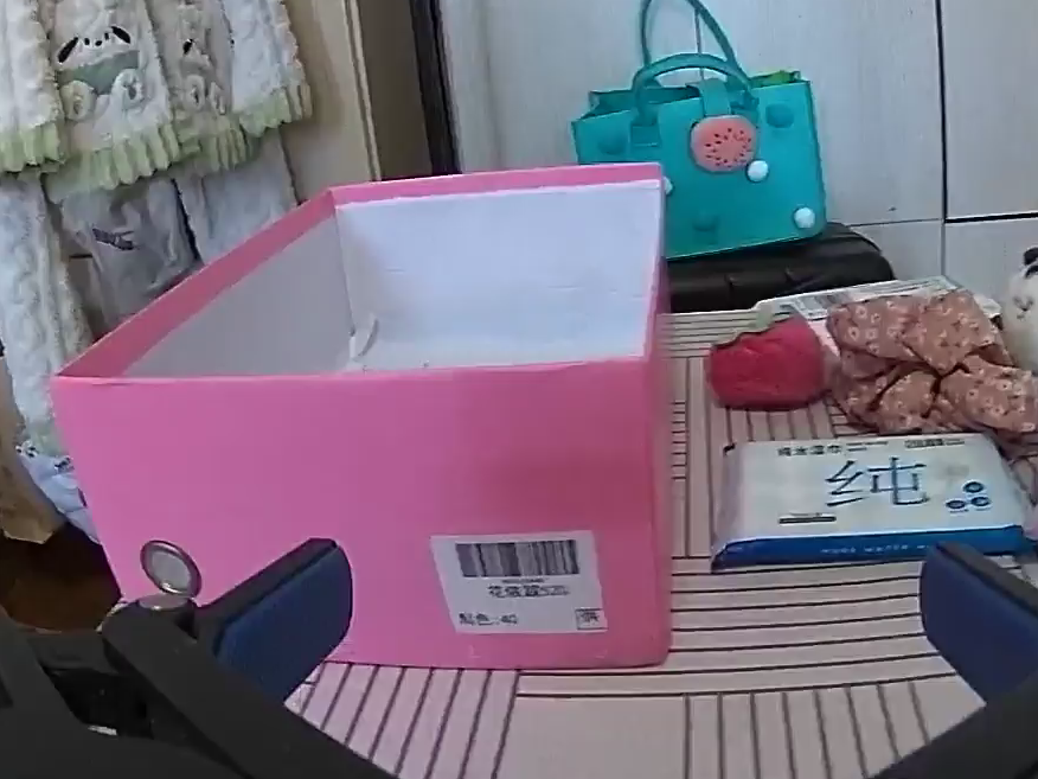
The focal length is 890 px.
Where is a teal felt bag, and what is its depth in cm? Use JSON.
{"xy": [731, 138], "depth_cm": 99.0}
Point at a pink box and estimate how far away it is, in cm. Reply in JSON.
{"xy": [520, 448], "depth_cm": 23.3}
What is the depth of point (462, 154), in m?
1.186
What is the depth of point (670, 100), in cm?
100.7
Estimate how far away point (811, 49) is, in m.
1.132
